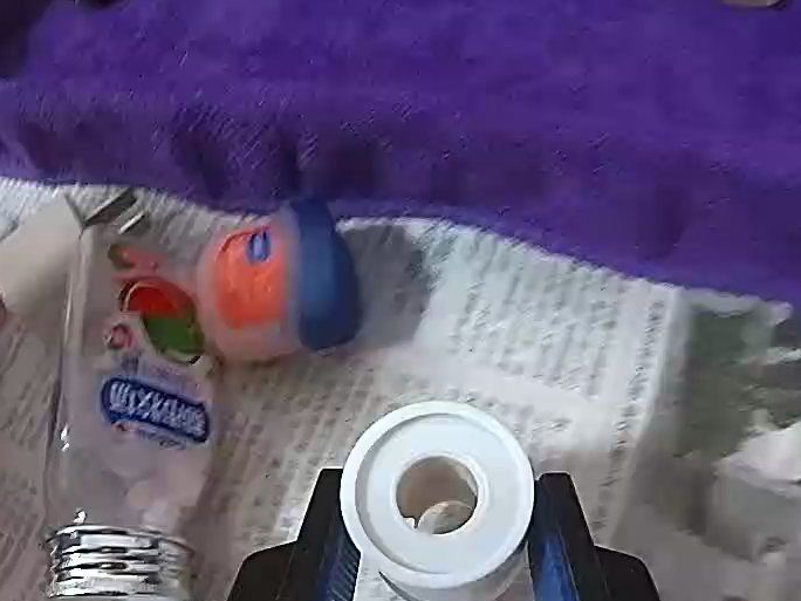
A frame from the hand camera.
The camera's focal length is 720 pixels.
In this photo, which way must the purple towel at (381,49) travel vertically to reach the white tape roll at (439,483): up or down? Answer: down
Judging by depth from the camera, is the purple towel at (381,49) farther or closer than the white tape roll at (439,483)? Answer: farther
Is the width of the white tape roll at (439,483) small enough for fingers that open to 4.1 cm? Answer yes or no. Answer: yes
